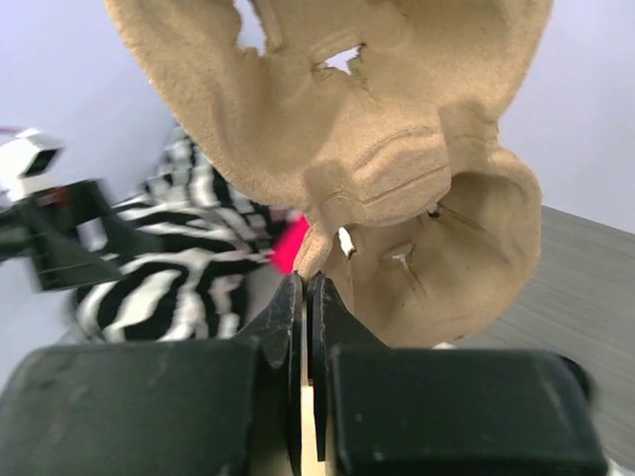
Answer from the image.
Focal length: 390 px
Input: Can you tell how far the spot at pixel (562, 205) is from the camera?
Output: 67.3 centimetres from the camera.
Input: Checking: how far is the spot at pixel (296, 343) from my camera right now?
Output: Estimated at 8.3 centimetres.
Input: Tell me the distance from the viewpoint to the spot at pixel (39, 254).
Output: The camera is 40.6 centimetres from the spot at pixel (39, 254).
